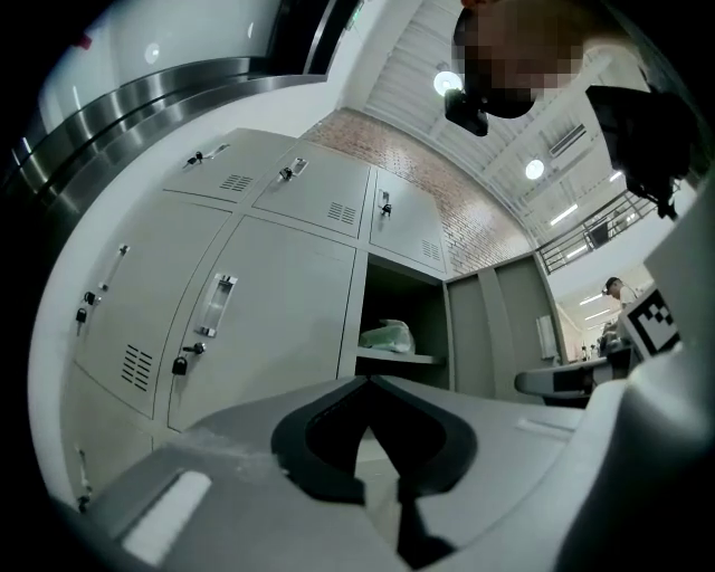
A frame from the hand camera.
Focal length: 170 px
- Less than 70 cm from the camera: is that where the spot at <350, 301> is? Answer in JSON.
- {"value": true}
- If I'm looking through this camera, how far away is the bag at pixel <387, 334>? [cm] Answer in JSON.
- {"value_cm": 41.9}
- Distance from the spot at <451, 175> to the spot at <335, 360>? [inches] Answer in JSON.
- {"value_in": 125.2}
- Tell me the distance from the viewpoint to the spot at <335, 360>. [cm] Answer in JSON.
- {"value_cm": 26.9}
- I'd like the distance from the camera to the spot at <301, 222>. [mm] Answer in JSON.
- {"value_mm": 352}
